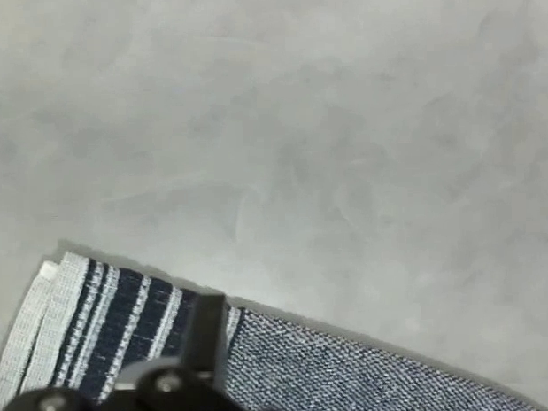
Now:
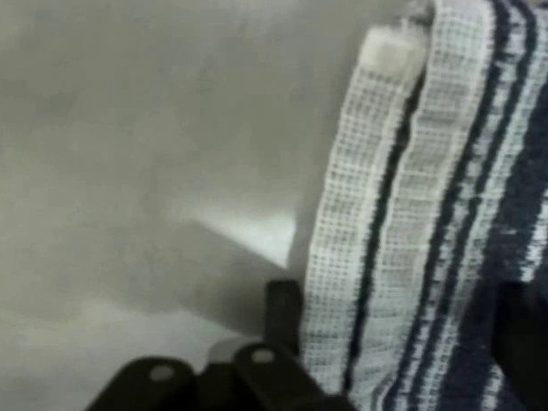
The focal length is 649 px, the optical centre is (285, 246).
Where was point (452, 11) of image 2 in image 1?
[69, 262]
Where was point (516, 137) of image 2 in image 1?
[101, 316]
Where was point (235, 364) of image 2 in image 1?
on the gripper
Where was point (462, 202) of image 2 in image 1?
[74, 338]
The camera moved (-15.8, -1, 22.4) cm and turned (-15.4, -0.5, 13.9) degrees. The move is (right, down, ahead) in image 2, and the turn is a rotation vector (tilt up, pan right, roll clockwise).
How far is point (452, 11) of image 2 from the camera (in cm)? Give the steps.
Match in image 1: (69, 262)
Lens distortion: small
Without the rotation = (69, 262) rotated by (15.4, 0.5, -13.9) degrees = (60, 139)
Parallax in x = 60 - 452 = -392 px
Pixels from centre = 60 - 285 = -225 px
Depth = (focal length × move right - pixels from centre × move ahead) / parallax = (649 × (-15.8) - (-225) × 22.4) / (-392) = (-10254.2 - (-5040)) / (-392) = -5214.2 / (-392) = 13.3 cm
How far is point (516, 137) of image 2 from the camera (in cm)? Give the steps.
Match in image 1: (101, 316)
Lens distortion: small
Without the rotation = (101, 316) rotated by (15.4, 0.5, -13.9) degrees = (108, 184)
Parallax in x = 108 - 516 = -408 px
Pixels from centre = 108 - 285 = -177 px
Depth = (focal length × move right - pixels from centre × move ahead) / parallax = (649 × (-15.8) - (-177) × 22.4) / (-408) = (-10254.2 - (-3964.8)) / (-408) = -6289.4 / (-408) = 15.4 cm
